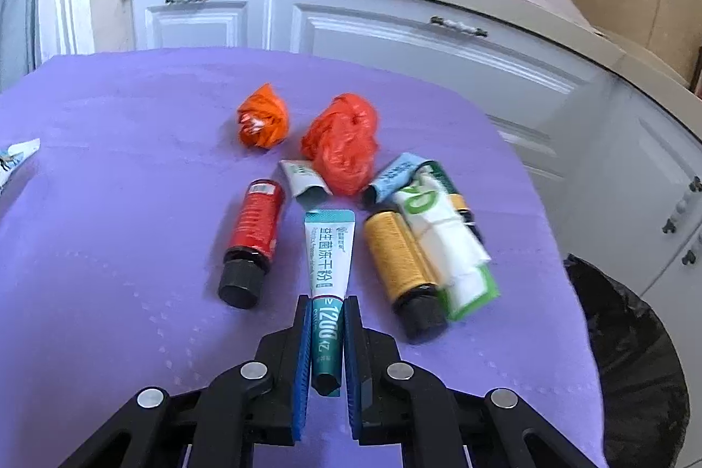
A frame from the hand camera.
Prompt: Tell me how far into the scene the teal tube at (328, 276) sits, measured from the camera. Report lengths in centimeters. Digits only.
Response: 12.6

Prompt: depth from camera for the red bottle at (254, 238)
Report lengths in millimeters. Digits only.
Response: 158

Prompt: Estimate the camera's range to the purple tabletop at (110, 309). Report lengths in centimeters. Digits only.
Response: 13.8

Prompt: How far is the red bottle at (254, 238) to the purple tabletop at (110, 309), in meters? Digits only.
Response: 0.084

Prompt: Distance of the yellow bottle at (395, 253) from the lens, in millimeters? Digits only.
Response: 160

